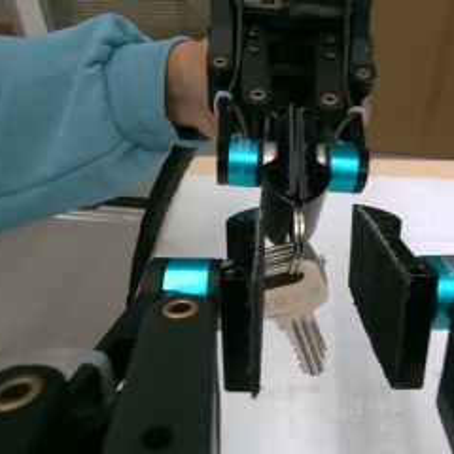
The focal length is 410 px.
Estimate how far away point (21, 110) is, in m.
0.28
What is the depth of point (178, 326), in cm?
6.7
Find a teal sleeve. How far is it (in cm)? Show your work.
Position in the image: (19, 127)
Edges: (20, 39), (22, 222)
Size in pixels = √((22 - 20)² + (222 - 39)²) = 183 px
True size ≈ 13.1 cm
Depth = focal length × true size / size in pixels = 410 × 13.1 / 183 = 29.3 cm
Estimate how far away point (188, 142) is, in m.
0.29
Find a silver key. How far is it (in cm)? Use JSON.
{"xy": [292, 299], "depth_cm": 11.8}
